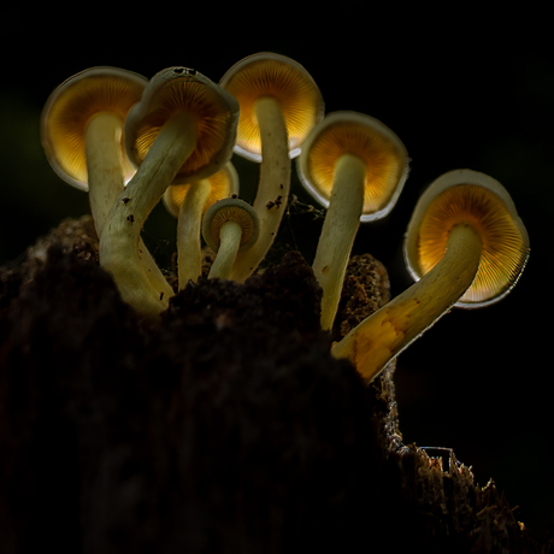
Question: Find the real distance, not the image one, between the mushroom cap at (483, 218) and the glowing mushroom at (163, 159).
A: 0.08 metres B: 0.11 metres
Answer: A: 0.08 metres

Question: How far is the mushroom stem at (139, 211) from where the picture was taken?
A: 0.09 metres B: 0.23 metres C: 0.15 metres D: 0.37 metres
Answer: C: 0.15 metres

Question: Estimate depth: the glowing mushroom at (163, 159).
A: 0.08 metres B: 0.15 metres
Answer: B: 0.15 metres

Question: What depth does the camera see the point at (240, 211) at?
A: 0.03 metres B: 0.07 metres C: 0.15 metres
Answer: C: 0.15 metres

